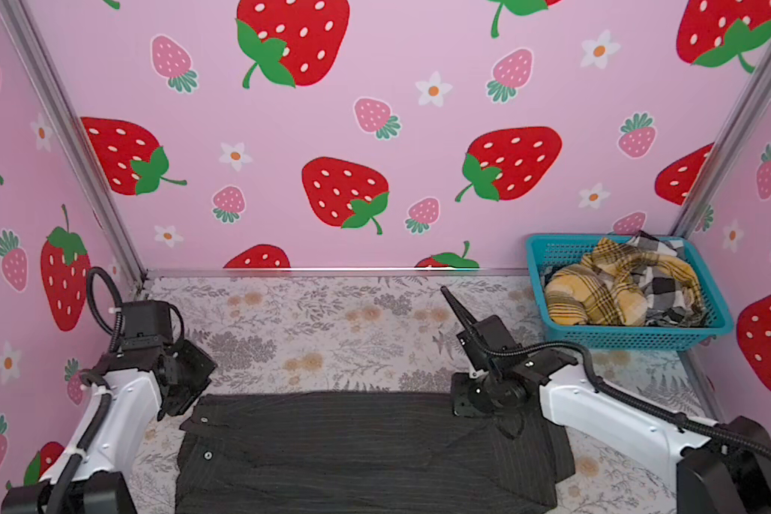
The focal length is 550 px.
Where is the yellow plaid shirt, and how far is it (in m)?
(604, 287), 1.073 m
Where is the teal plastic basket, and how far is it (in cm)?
(595, 290), 106.0 cm
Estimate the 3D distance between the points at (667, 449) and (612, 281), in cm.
65.9
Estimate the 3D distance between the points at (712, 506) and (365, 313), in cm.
78.6
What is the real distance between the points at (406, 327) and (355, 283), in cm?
16.4
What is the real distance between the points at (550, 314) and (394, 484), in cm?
43.1
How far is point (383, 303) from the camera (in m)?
1.182
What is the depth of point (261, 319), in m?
1.154
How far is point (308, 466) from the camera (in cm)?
93.2
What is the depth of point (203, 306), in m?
1.178
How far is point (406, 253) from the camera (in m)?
1.233
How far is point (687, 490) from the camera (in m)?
0.469
